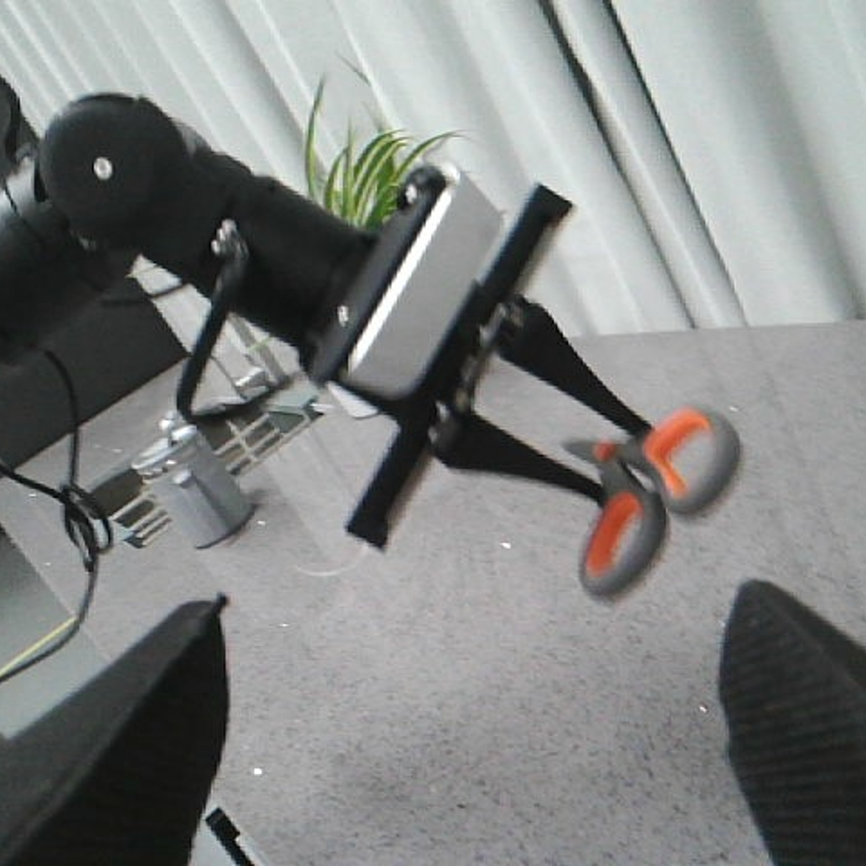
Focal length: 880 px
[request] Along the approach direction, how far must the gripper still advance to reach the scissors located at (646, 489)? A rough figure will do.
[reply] About 21 centimeters.
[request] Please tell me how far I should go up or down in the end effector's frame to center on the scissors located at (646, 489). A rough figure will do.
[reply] 7 centimeters down.
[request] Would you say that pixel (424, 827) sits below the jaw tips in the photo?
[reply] Yes.
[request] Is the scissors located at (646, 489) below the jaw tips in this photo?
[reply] No.
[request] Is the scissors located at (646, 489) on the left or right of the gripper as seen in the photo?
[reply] Right.
